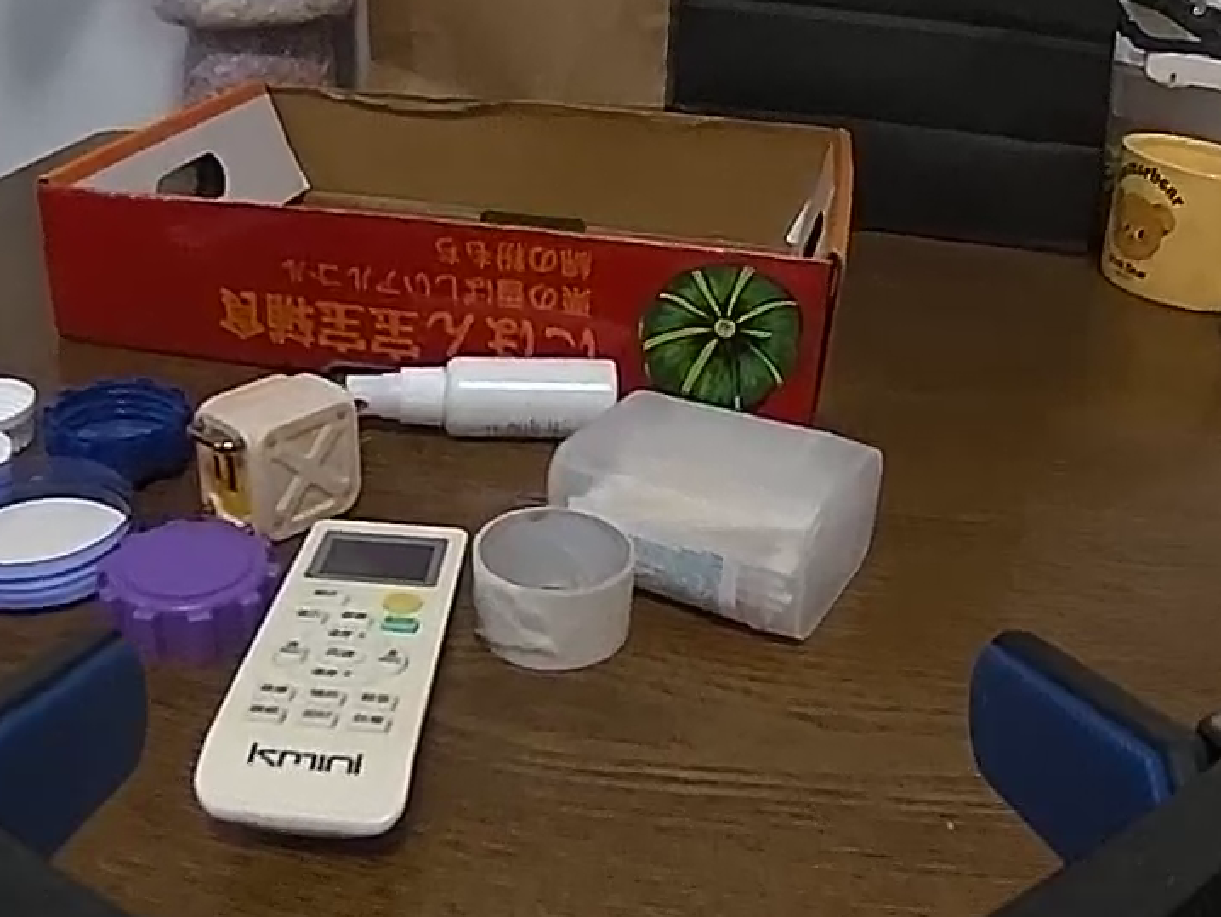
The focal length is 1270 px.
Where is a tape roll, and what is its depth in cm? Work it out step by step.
Pixel: (555, 575)
Opposite edges: (473, 589), (631, 589)
Size in pixels = 631 - 473 = 158 px
Actual size ~ 4.2 cm
Distance = focal length * actual size / size in pixels = 1270 * 4.2 / 158 = 33.8 cm
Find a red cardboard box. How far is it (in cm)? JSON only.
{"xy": [308, 230], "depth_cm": 48.0}
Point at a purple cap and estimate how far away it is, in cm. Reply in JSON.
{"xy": [186, 591], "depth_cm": 33.0}
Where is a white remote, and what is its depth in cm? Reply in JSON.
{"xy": [308, 746], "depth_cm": 26.9}
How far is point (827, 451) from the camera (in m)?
0.370
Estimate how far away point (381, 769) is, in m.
0.263
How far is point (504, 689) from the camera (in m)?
0.326
